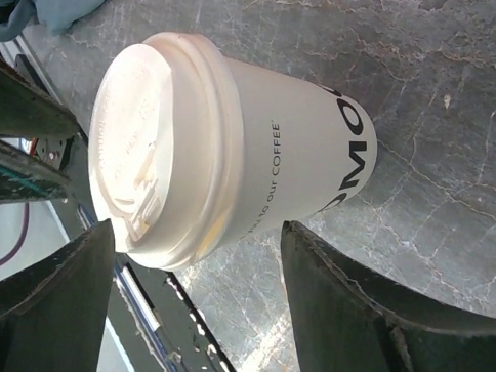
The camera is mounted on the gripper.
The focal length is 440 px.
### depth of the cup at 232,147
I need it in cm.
About 14.3 cm from the camera.

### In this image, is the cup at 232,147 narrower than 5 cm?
No.

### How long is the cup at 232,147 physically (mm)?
Roughly 114 mm.

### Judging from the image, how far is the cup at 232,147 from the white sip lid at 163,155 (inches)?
Looks like 0.9 in.

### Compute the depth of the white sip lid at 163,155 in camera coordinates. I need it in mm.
142 mm from the camera.

